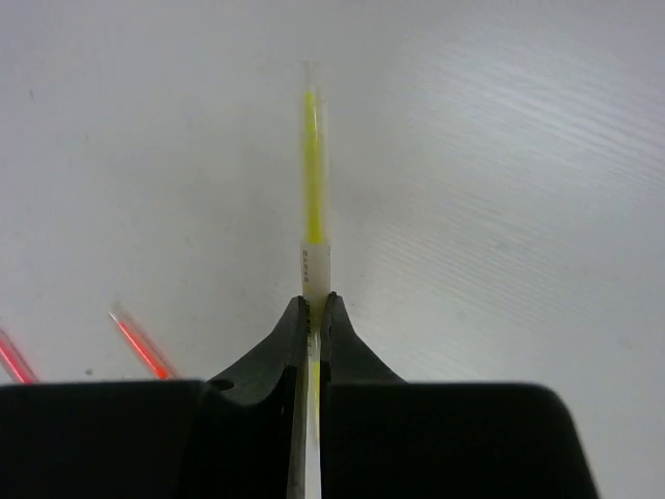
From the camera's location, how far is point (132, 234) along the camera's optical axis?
0.230 meters

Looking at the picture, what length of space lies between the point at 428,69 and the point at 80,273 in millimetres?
223

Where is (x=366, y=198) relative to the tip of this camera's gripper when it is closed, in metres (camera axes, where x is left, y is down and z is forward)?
(-0.021, -0.047, 0.059)

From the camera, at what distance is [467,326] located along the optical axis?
0.218 meters

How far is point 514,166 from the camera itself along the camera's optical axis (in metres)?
0.196

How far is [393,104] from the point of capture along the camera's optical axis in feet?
0.642

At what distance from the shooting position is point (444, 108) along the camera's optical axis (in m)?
0.193

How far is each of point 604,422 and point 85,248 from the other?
307 millimetres

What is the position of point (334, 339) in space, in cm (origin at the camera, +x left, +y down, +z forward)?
(0.0, 2.1, 10.1)

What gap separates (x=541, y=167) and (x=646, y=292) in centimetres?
8.3

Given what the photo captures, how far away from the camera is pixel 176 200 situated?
22.2cm

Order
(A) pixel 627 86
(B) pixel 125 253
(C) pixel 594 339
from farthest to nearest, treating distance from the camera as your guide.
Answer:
(B) pixel 125 253 > (C) pixel 594 339 > (A) pixel 627 86

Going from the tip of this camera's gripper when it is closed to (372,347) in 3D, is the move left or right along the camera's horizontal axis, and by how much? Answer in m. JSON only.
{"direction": "right", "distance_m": 0.026}

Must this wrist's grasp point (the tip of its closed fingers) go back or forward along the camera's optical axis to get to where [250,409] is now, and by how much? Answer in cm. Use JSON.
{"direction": "back", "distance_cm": 10.6}

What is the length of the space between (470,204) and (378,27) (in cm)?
9.4

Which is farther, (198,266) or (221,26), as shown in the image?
(198,266)

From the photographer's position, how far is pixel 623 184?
19.1 centimetres

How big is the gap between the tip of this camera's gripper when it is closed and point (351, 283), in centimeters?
7.3

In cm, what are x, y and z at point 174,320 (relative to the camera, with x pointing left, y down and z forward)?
(9.4, 4.0, 24.0)

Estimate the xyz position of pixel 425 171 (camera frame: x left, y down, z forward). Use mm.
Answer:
(-44, -40, 201)

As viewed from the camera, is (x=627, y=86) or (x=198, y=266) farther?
(x=198, y=266)

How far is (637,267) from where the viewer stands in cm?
20.0

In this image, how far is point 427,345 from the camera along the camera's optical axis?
224 millimetres

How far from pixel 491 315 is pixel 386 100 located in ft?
0.400

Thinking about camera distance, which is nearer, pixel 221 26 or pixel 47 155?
pixel 221 26

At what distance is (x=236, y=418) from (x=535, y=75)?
20.0 centimetres

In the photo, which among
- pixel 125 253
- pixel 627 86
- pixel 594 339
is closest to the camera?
pixel 627 86
